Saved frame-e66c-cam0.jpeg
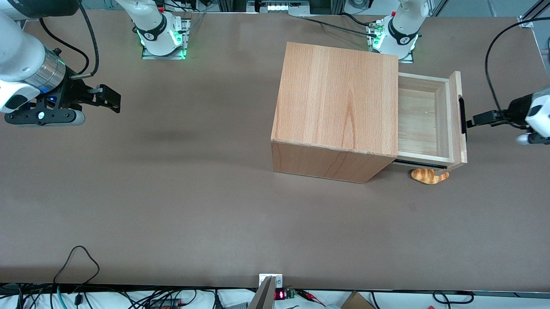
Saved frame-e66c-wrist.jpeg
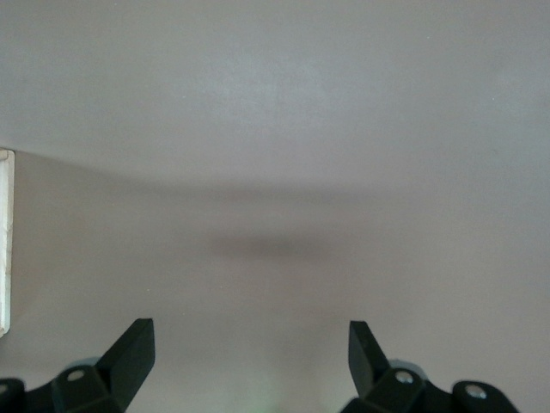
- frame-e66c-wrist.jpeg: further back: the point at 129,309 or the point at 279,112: the point at 129,309
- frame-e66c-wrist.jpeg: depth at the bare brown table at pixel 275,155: 21.2 in
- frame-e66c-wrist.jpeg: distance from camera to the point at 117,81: 20.0 in
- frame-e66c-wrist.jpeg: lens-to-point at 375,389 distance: 3.8 in
